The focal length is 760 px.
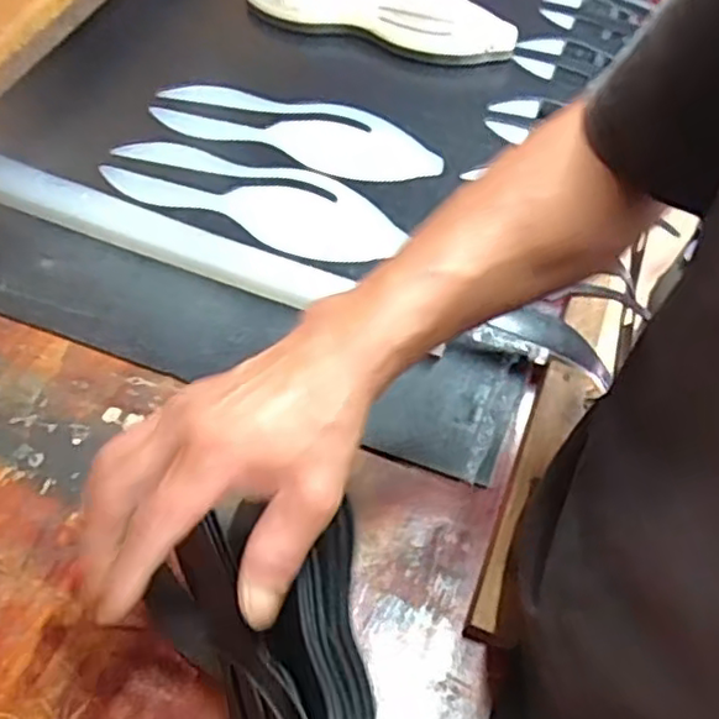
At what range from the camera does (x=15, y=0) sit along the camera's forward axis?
2.230 ft

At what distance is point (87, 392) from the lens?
1.906 feet

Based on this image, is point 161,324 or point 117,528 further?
point 161,324

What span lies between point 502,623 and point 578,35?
0.668 metres

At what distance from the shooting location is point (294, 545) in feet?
1.143

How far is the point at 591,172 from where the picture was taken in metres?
0.392

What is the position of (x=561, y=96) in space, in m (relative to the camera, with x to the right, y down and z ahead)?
(0.210, -0.272, 0.786)

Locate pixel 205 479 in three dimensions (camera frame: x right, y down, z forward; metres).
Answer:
(-0.067, 0.052, 0.329)

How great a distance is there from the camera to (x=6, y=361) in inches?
23.37

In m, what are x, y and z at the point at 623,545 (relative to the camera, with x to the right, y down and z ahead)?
(0.121, 0.086, 0.349)

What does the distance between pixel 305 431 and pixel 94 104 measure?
503mm

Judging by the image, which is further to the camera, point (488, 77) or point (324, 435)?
point (488, 77)

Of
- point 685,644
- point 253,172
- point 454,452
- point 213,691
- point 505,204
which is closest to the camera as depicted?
point 685,644

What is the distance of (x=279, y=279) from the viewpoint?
24.80 inches

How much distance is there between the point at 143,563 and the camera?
0.331 meters

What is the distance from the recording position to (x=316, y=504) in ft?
1.147

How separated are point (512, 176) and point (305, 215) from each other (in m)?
0.290

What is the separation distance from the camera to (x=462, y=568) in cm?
52.2

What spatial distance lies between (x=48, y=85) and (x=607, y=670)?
657mm

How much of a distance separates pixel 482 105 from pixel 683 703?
0.612m

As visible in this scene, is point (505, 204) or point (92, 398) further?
point (92, 398)

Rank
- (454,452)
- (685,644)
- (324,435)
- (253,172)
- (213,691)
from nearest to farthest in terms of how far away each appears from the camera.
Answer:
(685,644), (324,435), (213,691), (454,452), (253,172)

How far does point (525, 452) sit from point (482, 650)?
0.145 meters
